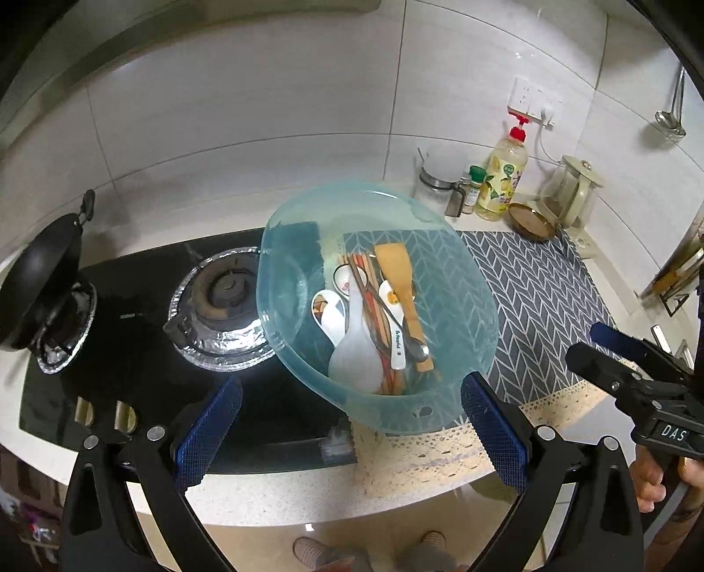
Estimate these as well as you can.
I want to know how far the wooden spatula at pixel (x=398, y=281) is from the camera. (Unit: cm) 37.4 centimeters.
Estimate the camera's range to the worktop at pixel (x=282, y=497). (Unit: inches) 9.1 inches.
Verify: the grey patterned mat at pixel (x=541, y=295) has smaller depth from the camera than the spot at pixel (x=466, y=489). No.
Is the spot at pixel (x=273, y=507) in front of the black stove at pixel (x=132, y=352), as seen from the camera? Yes.
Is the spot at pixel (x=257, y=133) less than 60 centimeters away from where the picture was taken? Yes.
